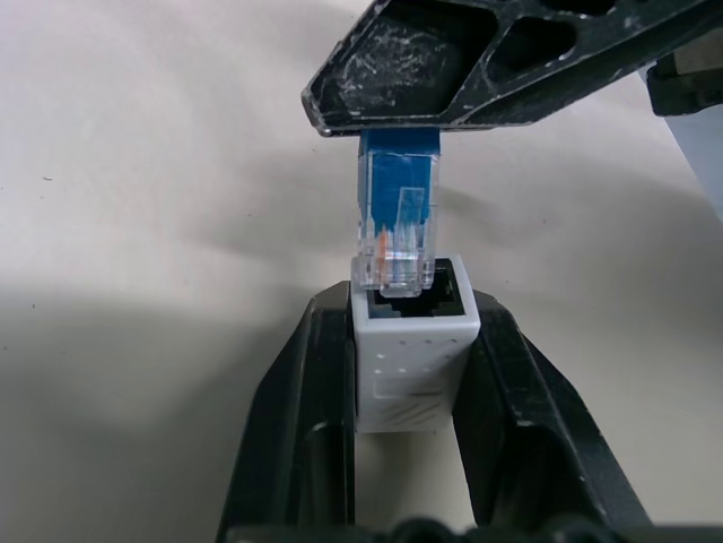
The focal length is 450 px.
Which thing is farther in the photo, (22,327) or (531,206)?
(531,206)

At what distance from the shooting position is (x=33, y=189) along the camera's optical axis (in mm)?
105

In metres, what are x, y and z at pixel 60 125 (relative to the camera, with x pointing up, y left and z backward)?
(0.039, 0.080, -0.118)

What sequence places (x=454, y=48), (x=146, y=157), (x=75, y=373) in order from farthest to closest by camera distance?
(x=146, y=157) → (x=75, y=373) → (x=454, y=48)

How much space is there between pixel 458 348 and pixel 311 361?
2.4 cm

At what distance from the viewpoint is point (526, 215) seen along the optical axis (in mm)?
139

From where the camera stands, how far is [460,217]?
132mm

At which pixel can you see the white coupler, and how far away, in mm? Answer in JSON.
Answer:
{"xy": [414, 363], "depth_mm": 75}

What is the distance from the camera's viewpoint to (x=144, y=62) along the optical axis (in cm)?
13.9

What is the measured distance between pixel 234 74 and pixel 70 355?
0.101m

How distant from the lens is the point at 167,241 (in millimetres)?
105

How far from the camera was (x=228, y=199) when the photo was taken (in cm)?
11.6

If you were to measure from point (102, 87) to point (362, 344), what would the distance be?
0.115 m

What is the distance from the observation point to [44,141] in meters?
0.113

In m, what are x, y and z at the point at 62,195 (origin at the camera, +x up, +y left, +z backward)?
(0.018, 0.071, -0.106)

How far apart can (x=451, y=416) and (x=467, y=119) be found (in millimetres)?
53

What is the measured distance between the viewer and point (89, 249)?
0.100m

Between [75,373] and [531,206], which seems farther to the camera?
[531,206]

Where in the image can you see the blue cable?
(397, 221)
